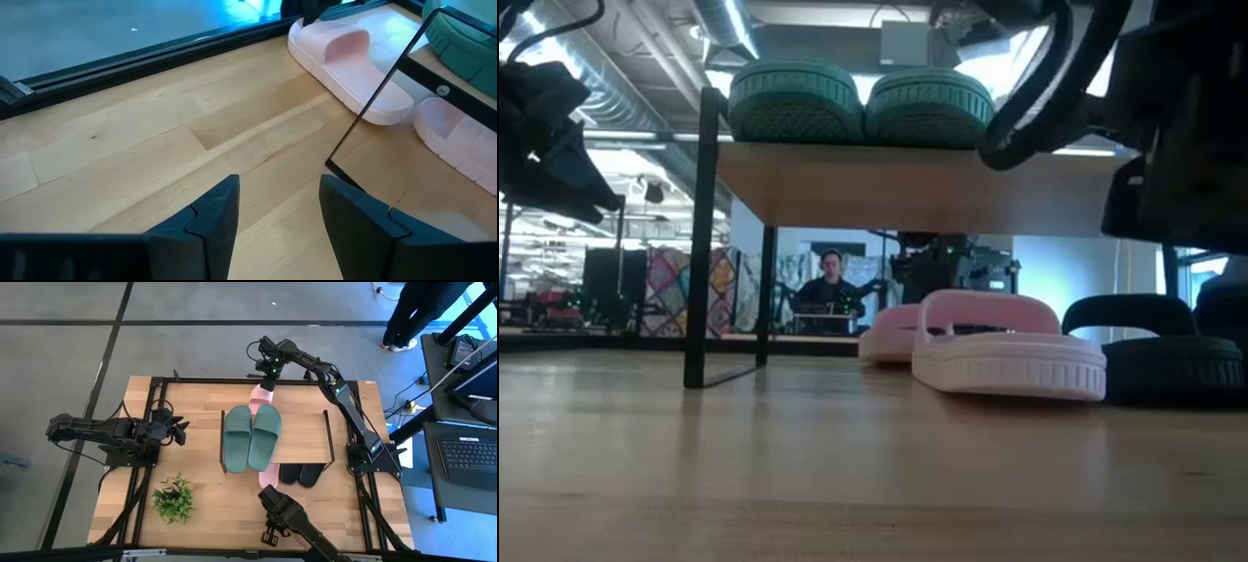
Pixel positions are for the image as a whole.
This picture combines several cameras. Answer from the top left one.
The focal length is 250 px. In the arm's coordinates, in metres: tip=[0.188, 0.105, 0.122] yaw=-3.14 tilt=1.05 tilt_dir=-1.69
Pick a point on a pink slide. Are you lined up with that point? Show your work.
Pink slide: pixel (353, 66)
Spot straight below the gripper: (230, 266)
Offset right in the image ≈ 0.174 m
Offset up in the image ≈ 0.290 m
Image right, in the arm's axes = (cos(yaw), sin(yaw)) = (cos(-3.14), sin(-3.14)) = (-1.000, -0.002)
Image up, in the arm's axes = (-sin(yaw), cos(yaw)) = (0.002, -1.000)
Move = offset right × image right + offset up × image up = 0.174 × (-1.000, -0.002) + 0.290 × (0.002, -1.000) = (-0.173, -0.290) m
Goal = tip + move = (0.188, 0.105) + (-0.173, -0.290) = (0.015, -0.185) m
Distance to move = √((-0.173)² + (-0.290)²) = 0.338 m
Lined up (within 0.02 m)? 0.338 ≥ 0.02, so no
